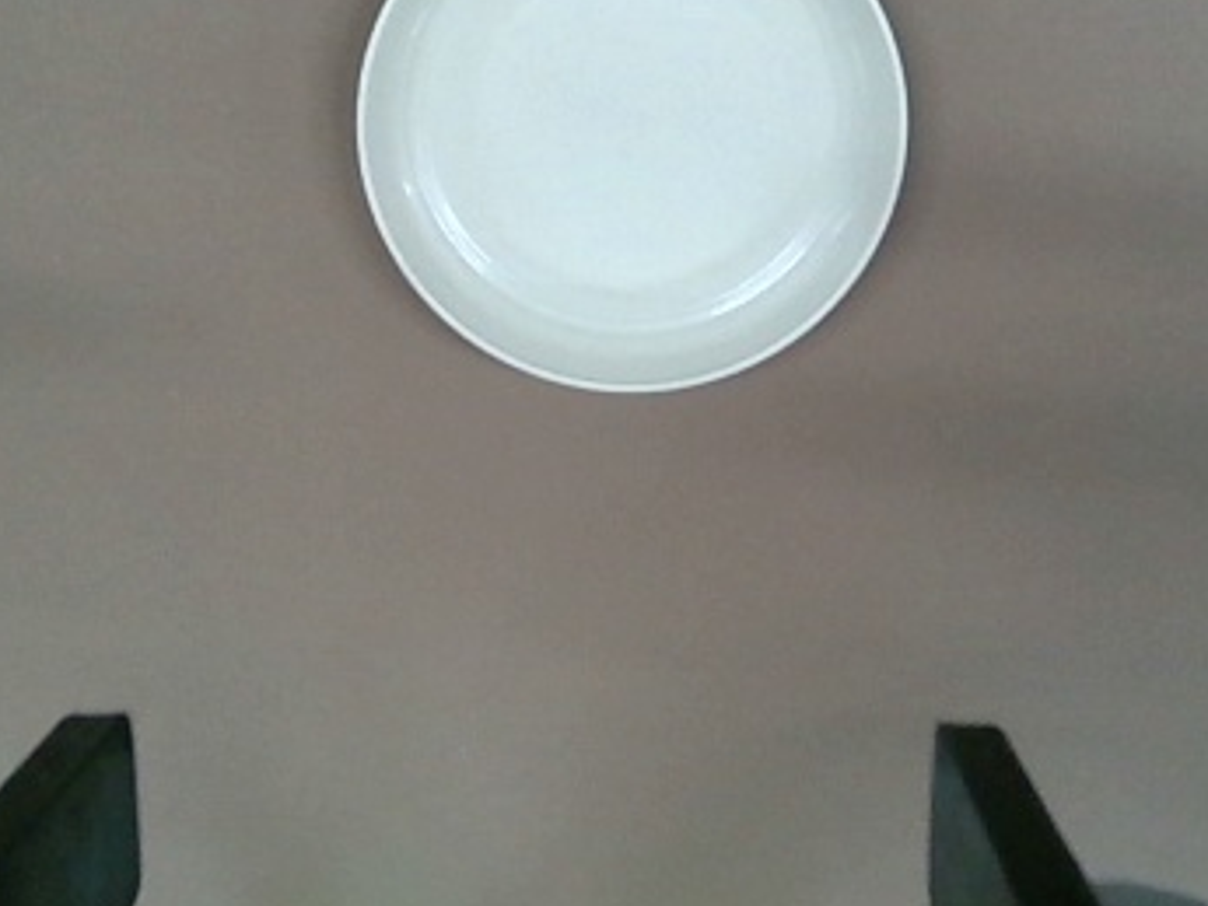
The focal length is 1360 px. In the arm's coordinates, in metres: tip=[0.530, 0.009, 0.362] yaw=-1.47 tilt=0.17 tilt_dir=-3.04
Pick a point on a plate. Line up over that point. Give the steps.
Plate: at (632, 117)
Where the gripper would land: (596, 146)
Error right in the image ≈ 0.014 m
Error up in the image ≈ 0.011 m
Image right, in the arm's axes = (cos(yaw), sin(yaw)) = (cos(-1.47), sin(-1.47)) = (0.101, -0.995)
Image up, in the arm's axes = (-sin(yaw), cos(yaw)) = (0.995, 0.101)
Move = error right × image right + error up × image up = 0.014 × (0.101, -0.995) + 0.011 × (0.995, 0.101) = (0.012, -0.013) m
Target = tip + move = (0.530, 0.009) + (0.012, -0.013) = (0.542, -0.004) m
Length of the move = √(0.012² + (-0.013)²) = 0.018 m
Lined up before moving (within 0.02 m)? 0.018 < 0.02, so yes
